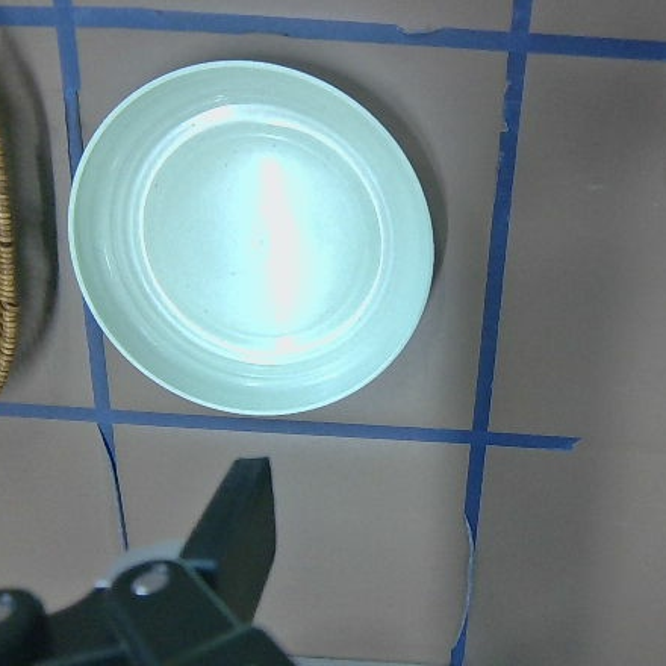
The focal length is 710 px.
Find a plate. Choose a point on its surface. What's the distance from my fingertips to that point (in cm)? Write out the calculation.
Where the fingertips would meet: pixel (483, 472), depth ~ 15.9 cm
Plate: pixel (250, 235), depth ~ 40.2 cm
Ahead = object depth - fingertip depth = 40.2 - 15.9 = 24.3 cm
Right of the fingertips ~ -11.5 cm
Down from the fingertips ~ -7.6 cm
Straight-line distance = sqrt(ahead**2 + right**2 + down**2) = sqrt(24.3**2 + (-11.5)**2 + (-7.6)**2) = 27.9 cm
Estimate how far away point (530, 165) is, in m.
0.392
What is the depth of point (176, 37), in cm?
37.1
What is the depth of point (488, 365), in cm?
43.3
